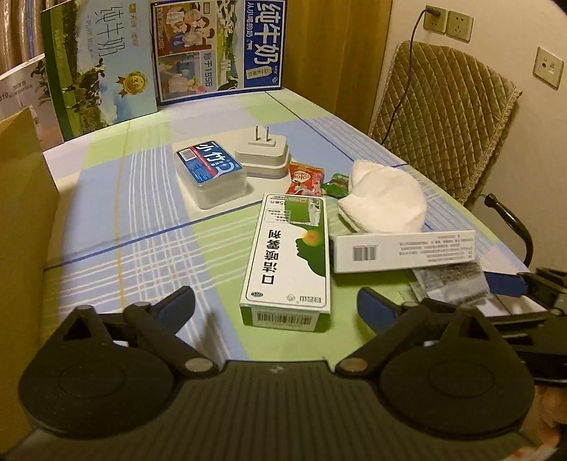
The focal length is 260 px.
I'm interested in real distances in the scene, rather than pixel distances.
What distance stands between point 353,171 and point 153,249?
0.213 metres

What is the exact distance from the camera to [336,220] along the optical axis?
0.845 feet

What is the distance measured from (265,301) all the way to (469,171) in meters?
0.703

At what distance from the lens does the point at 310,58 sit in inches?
25.43

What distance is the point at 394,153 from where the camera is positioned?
797 mm

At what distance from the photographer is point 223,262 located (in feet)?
0.703

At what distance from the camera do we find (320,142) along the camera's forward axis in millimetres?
377

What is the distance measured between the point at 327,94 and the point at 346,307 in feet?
2.478

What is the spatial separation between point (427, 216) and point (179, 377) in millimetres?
294

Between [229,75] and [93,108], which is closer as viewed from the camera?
[93,108]

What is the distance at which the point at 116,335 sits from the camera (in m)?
0.080

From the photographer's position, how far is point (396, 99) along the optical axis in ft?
2.357

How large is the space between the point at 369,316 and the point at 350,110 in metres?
0.893

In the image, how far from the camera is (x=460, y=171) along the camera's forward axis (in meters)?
0.599

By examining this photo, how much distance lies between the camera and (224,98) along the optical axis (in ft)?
1.664

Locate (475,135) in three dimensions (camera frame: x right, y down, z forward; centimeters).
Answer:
(53.0, -23.8, 52.8)

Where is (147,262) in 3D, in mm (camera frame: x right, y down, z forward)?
(-111, 33, 207)

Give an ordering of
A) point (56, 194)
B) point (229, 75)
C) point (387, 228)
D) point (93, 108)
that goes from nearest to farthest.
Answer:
point (387, 228), point (56, 194), point (93, 108), point (229, 75)

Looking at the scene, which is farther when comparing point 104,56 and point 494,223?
point 494,223

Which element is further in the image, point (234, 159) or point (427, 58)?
point (427, 58)

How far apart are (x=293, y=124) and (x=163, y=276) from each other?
326 mm

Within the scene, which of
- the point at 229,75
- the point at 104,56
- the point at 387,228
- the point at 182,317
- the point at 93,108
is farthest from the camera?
the point at 229,75

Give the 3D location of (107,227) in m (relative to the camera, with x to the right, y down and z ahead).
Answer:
(-0.173, 0.003, 0.232)
